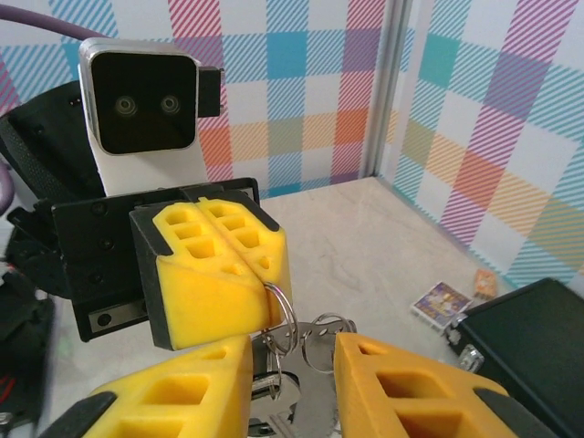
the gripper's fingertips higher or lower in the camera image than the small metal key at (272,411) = Higher
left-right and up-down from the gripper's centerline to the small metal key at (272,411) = Left by 0.7 cm, down by 4.1 cm
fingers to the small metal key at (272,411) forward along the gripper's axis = 1.4 cm
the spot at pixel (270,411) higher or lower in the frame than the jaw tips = Lower
